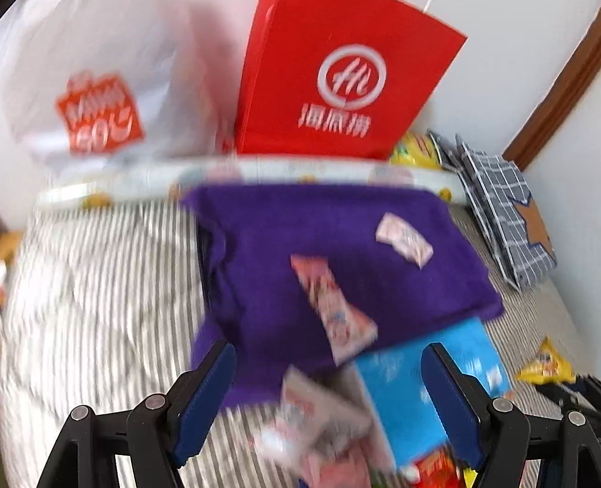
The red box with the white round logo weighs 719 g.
Does the long red-pink wrapper located at (332, 307) lie farther from the camera than the spot at pixel (393, 223)?
Nope

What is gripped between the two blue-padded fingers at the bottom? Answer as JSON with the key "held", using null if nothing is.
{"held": null}

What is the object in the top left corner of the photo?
It is a white plastic bag with a red logo on it.

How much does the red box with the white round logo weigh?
The red box weighs 719 g.

Which one is more in the foreground, the spot at pixel (250, 370) or the spot at pixel (351, 160)? Tell me briefly.
The spot at pixel (250, 370) sits closer.

Check whether the distance from the camera to the spot at pixel (289, 54) is below 59 centimetres.
Yep

which is nearer, the spot at pixel (195, 137) or the spot at pixel (396, 476)
Tell me briefly.
Closer: the spot at pixel (396, 476)

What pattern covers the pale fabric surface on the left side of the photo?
thin stripes

